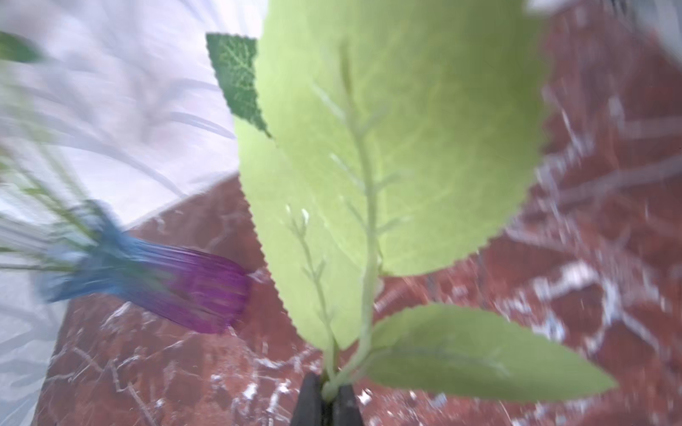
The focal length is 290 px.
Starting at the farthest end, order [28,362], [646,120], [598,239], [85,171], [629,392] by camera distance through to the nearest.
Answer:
[28,362]
[85,171]
[646,120]
[598,239]
[629,392]

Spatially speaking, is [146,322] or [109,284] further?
[146,322]

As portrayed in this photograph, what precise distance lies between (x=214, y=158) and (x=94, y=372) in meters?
0.44

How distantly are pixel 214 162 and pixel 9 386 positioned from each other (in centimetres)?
63.8

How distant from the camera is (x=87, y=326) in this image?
1.870ft

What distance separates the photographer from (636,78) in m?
0.34

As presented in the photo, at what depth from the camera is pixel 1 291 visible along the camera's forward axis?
0.59 m

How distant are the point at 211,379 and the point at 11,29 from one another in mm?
511

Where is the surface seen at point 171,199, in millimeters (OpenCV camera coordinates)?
(-395, -29, 643)

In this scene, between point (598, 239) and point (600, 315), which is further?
point (598, 239)

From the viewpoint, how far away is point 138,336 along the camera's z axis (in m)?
0.49

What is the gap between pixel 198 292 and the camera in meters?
0.36

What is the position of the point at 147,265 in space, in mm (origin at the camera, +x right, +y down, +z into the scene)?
(-218, 56, 308)

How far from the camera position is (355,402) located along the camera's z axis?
76mm

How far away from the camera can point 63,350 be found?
57.1cm

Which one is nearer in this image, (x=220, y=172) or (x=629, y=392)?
(x=629, y=392)

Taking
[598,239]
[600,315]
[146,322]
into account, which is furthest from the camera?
[146,322]

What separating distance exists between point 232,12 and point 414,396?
489 mm

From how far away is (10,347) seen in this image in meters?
0.58

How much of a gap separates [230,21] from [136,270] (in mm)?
328

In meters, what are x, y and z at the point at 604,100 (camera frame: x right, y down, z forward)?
(0.288, -0.115, 0.340)

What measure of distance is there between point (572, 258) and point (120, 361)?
0.68 m

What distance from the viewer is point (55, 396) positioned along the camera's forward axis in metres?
0.52
